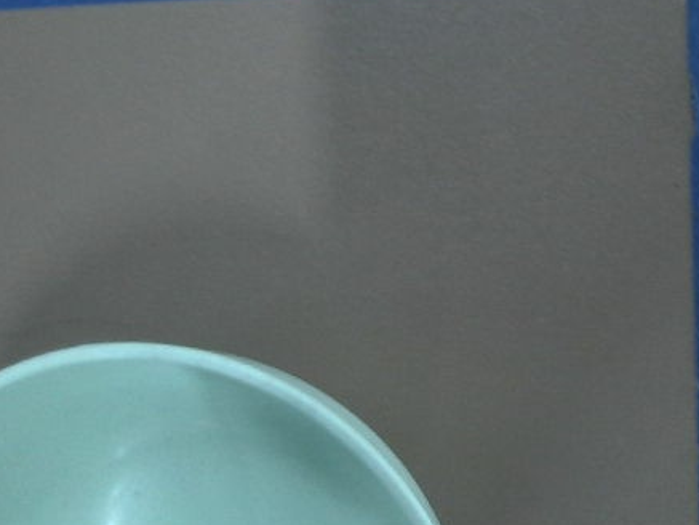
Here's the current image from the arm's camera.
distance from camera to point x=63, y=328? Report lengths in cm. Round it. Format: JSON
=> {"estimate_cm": 21}
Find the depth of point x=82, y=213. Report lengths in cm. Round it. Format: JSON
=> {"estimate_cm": 21}
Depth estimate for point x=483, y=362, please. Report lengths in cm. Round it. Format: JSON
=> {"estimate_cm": 19}
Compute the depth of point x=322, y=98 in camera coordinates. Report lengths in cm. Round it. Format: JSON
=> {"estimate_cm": 19}
